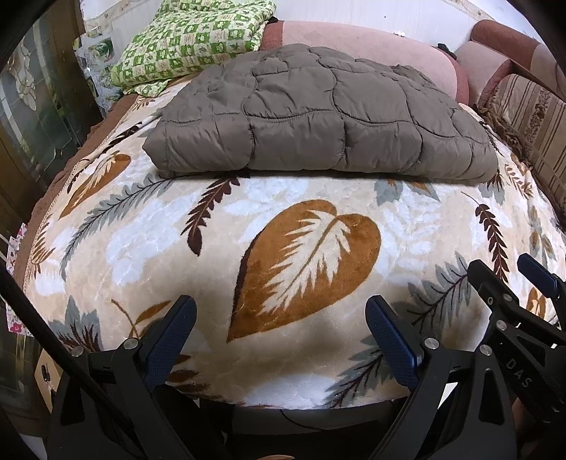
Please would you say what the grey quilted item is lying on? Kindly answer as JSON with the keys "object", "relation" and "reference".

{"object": "grey quilted item", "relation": "on", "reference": "leaf-print blanket"}

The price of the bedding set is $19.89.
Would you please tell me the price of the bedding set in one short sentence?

The bedding set is priced at $19.89.

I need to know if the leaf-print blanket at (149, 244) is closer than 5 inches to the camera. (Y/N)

N

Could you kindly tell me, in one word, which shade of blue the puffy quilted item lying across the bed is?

Grey

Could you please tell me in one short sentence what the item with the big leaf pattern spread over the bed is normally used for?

It is normally used to cover a bed and keep a person warm.

